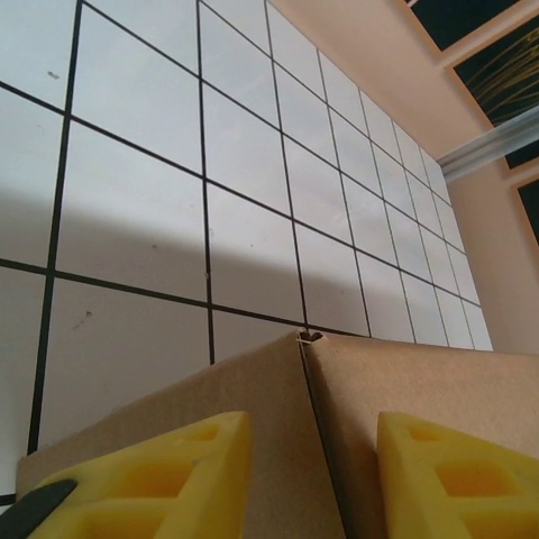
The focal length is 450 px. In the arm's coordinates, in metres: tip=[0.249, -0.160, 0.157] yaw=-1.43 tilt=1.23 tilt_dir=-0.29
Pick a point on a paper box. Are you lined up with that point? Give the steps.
Paper box: at (318, 393)
Spot straight below the gripper: (311, 433)
Gap right in the image ~ 0.000 m
Gap up in the image ~ 0.008 m
Image right, in the arm's axes = (cos(yaw), sin(yaw)) = (cos(-1.43), sin(-1.43)) = (0.140, -0.990)
Image up, in the arm's axes = (-sin(yaw), cos(yaw)) = (0.990, 0.140)
Move = gap right * image right + gap up * image up = 0.000 * (0.140, -0.990) + 0.008 * (0.990, 0.140) = (0.008, 0.001) m
New position = tip + move = (0.249, -0.160) + (0.008, 0.001) = (0.257, -0.159) m
Distance to move = sqrt(0.008**2 + 0.001**2) = 0.008 m
Lined up (within 0.02 m)? 0.008 < 0.02, so yes
